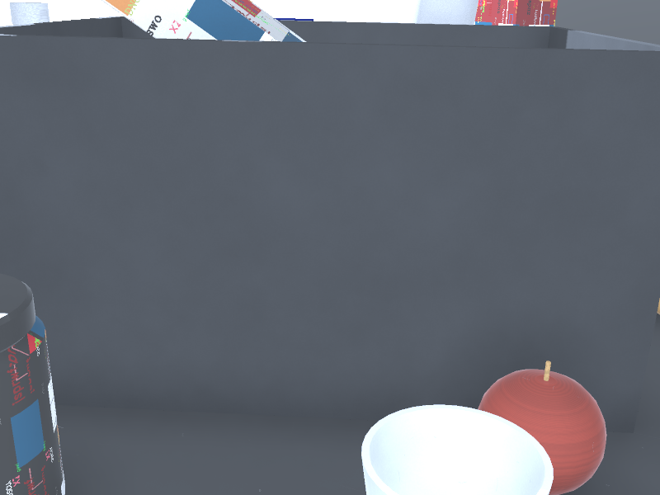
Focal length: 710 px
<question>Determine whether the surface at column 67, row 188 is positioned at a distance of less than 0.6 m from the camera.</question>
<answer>yes</answer>
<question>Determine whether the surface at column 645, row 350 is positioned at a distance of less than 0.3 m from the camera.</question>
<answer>no</answer>
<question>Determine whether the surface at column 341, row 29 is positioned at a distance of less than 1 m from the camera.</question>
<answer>yes</answer>
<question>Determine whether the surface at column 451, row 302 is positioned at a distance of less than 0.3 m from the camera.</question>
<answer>no</answer>
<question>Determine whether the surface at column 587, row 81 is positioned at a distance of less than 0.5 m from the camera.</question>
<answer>yes</answer>
